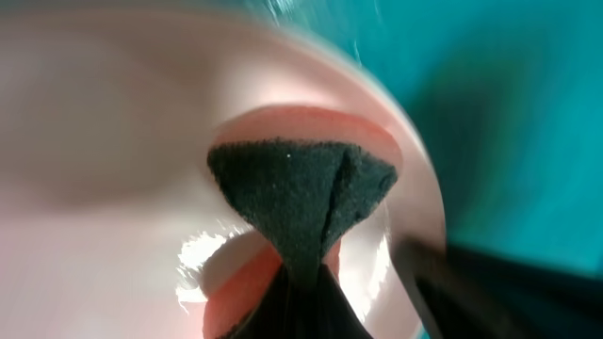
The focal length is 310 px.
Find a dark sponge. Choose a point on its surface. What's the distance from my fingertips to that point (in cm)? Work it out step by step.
Where the fingertips would meet: at (300, 279), depth ≈ 9.5 cm
Dark sponge: at (304, 187), depth ≈ 9.9 cm
Ahead = object depth - fingertip depth = 9.9 - 9.5 = 0.4 cm
Right of the fingertips ≈ 0.1 cm
Down from the fingertips ≈ -2.8 cm
Straight-line distance = √(ahead² + right² + down²) = √(0.4² + 0.1² + (-2.8)²) = 2.8 cm
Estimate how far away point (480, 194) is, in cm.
13.6
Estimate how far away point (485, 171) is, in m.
0.132
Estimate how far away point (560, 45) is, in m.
0.119
